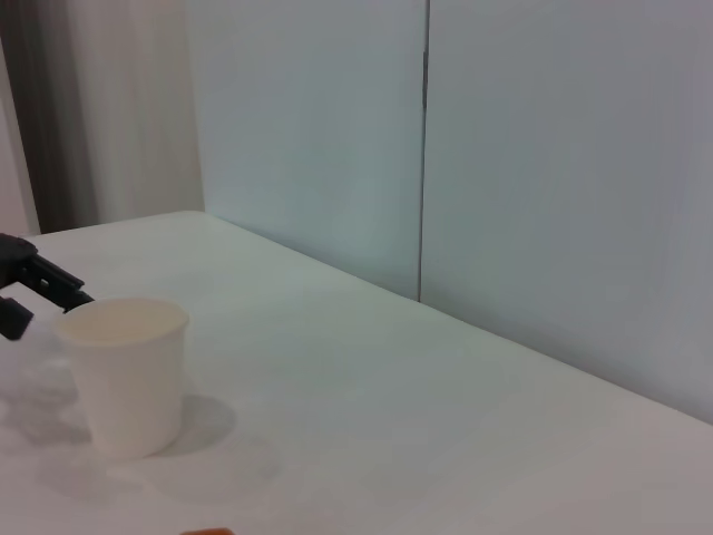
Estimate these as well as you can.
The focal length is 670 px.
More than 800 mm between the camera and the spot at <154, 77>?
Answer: yes
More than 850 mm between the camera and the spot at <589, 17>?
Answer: no
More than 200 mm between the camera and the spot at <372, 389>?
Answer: yes
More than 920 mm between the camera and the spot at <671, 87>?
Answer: no
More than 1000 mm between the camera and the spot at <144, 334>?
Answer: no
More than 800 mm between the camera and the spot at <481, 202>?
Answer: no
